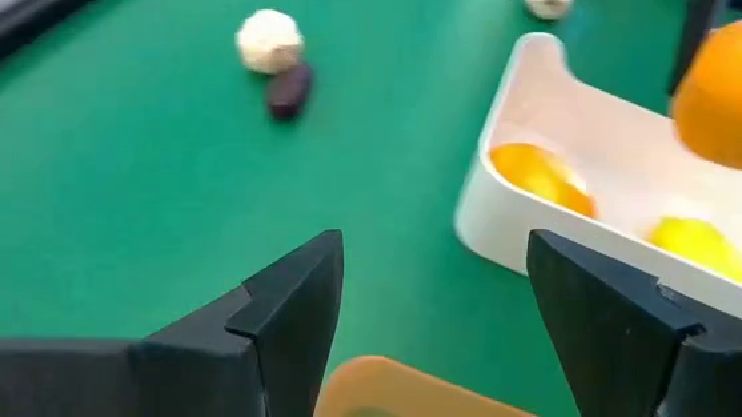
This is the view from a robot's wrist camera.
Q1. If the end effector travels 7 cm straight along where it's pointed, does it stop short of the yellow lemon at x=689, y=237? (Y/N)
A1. Y

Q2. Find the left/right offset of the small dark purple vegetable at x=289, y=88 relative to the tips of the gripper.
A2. left 8.6 cm

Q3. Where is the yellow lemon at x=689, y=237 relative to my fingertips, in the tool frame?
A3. right 16.4 cm, down 6.4 cm and forward 13.4 cm

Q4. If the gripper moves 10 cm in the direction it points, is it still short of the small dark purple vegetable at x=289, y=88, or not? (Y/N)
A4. Y

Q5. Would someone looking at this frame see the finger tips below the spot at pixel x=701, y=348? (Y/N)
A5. N

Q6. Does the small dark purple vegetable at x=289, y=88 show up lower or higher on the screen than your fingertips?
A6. higher

